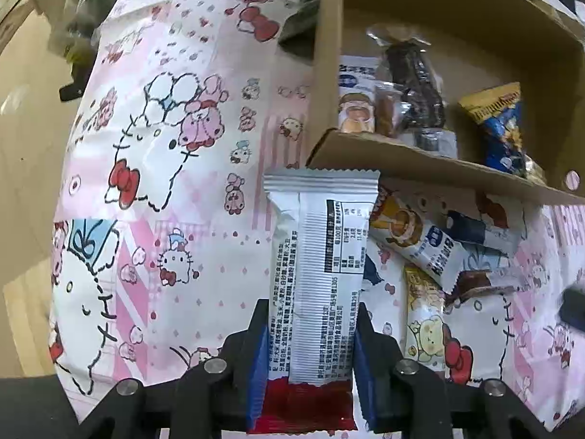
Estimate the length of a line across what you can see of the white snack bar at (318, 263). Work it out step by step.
Physical span ≈ 7.9 cm
Edges: (316, 385), (321, 170)
Span in pixels = √((321 - 316)² + (385 - 170)²) = 215 px
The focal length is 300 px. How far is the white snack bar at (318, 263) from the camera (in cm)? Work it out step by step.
Distance from the camera = focal length · physical span / span in pixels = 300 · 7.9 / 215 = 11.0 cm
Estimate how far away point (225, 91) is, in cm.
23.4
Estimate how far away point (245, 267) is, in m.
0.201
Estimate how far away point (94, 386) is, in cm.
15.4
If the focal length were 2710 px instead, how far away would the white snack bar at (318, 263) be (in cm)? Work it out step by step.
Distance from the camera = focal length · physical span / span in pixels = 2710 · 7.9 / 215 = 99.6 cm
